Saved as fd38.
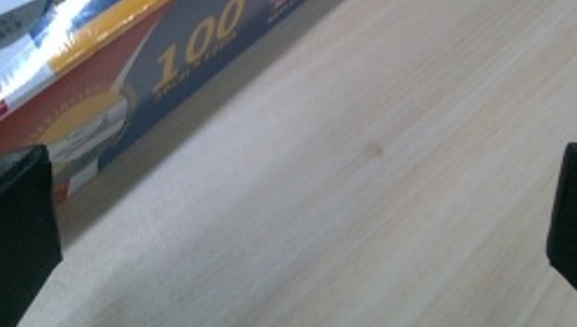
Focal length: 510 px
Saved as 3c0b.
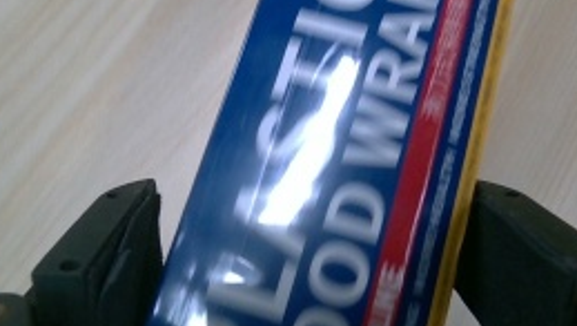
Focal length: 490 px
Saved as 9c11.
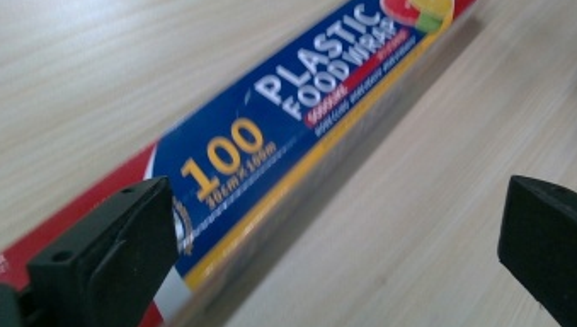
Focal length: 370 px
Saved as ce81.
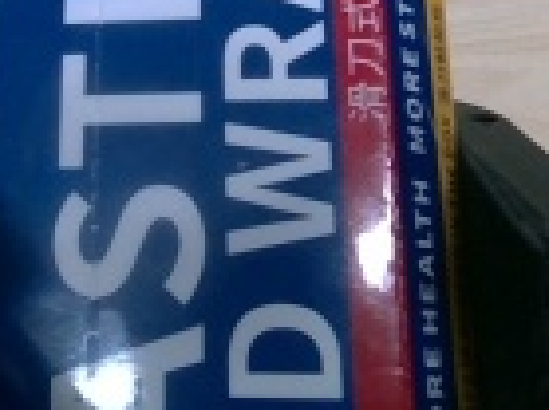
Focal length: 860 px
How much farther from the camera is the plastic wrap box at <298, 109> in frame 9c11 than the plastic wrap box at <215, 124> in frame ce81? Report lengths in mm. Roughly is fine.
67
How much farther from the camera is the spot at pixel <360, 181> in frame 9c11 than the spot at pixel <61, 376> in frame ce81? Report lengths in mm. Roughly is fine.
125
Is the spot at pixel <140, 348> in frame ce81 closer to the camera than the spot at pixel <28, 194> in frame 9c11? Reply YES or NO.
YES
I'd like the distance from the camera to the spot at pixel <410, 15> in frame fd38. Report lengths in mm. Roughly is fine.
193
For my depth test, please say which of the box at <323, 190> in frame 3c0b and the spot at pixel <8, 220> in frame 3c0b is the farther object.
spot at pixel <8, 220> in frame 3c0b
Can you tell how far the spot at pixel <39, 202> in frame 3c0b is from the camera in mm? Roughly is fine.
129
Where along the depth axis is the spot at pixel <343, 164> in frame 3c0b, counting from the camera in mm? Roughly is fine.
76
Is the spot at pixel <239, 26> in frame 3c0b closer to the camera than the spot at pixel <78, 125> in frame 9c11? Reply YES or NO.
YES
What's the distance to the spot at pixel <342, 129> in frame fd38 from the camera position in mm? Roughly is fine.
166
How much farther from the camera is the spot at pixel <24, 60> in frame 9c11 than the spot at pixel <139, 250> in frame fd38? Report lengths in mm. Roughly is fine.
68
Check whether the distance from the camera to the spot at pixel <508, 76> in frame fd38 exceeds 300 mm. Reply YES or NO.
NO
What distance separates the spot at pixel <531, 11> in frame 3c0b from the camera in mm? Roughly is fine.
162
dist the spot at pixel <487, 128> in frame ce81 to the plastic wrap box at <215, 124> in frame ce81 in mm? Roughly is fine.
30
